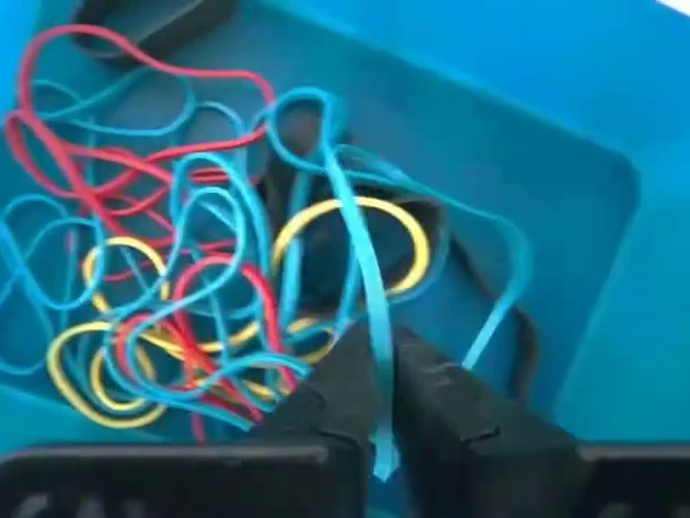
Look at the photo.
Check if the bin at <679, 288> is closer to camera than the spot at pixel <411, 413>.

no

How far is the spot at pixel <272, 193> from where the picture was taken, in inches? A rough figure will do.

The camera is 6 inches from the spot at pixel <272, 193>.

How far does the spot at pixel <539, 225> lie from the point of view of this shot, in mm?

Approximately 179 millimeters.

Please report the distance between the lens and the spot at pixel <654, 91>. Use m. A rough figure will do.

0.14 meters or so.

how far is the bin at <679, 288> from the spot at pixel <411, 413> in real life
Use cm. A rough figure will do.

roughly 12 centimeters

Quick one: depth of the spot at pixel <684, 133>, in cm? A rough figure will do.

That's 15 centimeters.

